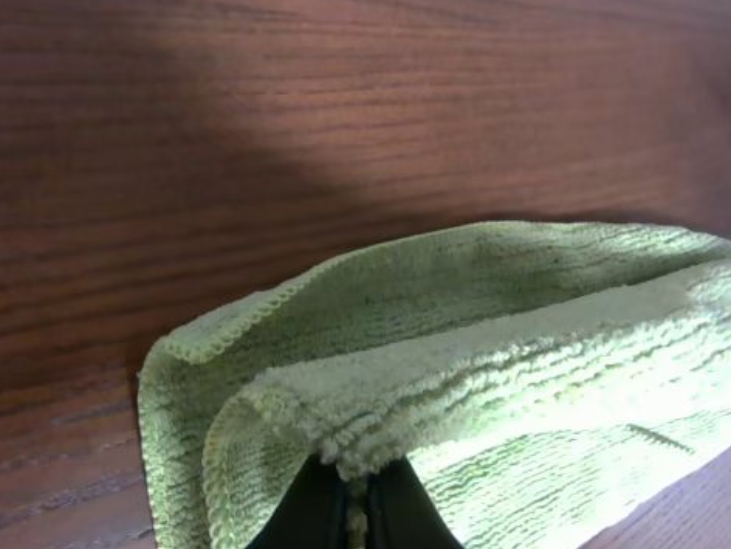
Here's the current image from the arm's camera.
Depth reading at point (115,447)? Tell me briefly. Point (115,447) sits about 12.3 centimetres away.
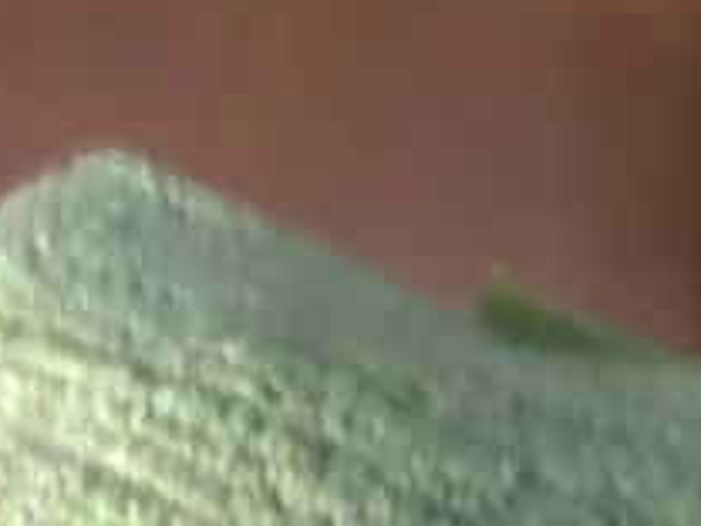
Depth reading at point (200,136)? Tell me briefly. Point (200,136) sits about 38.8 centimetres away.
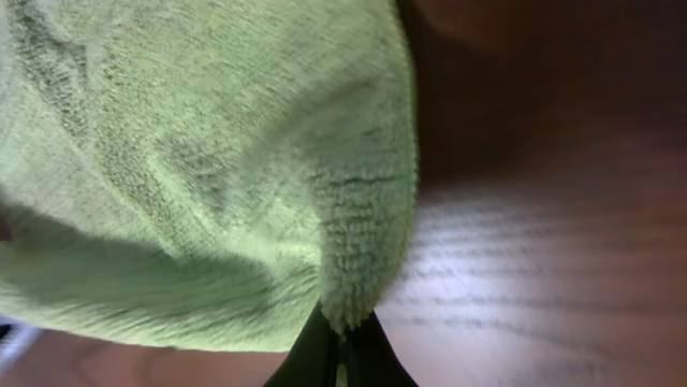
Depth reading at point (506,49)? Tell me briefly. Point (506,49) sits about 9.0 centimetres away.
